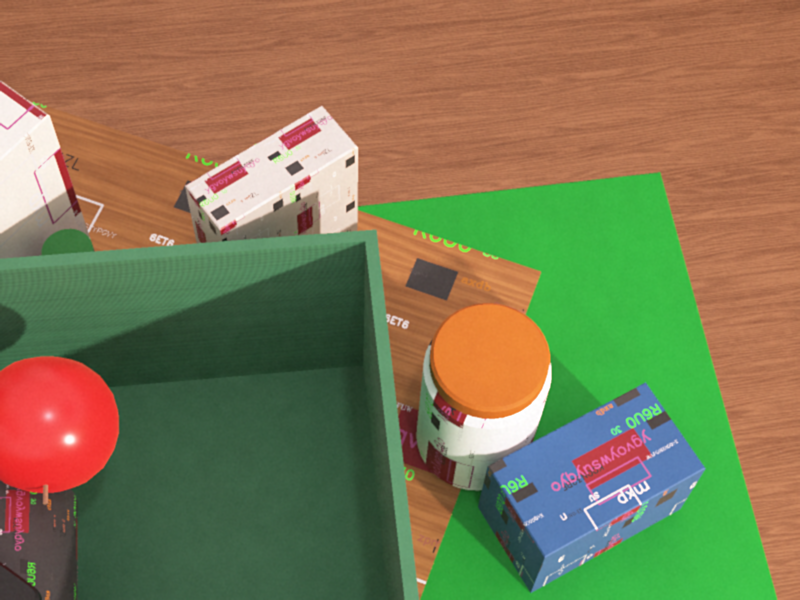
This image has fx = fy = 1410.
Query: Out of the box at (588, 486) and pixel (566, 26), which is closer in? Tell me briefly.
Result: The box at (588, 486) sits closer.
Query: The jar at (481, 391) closer than 1100 millimetres to the lens? True or false?
Result: true
Query: Between pixel (657, 517) and the box at (588, 486), what's the distance? (in mm) Tell me briefly.
Result: Best guess: 81 millimetres.
Query: Looking at this photo, what's the depth of pixel (657, 517)? (in mm) Tell me briefly.
Result: Close to 889 millimetres.
Query: Distance, the jar at (481, 391) to pixel (334, 367)? (in mm) Tell me briefly.
Result: I'd say 168 millimetres.
Query: From where the camera sits, does pixel (334, 367) lie nearer than pixel (446, 115)? True or false?
Result: true
Query: Tell me the distance from the viewpoint to pixel (296, 359). (in mm) Tell me briefly.
Result: Depth: 923 millimetres.
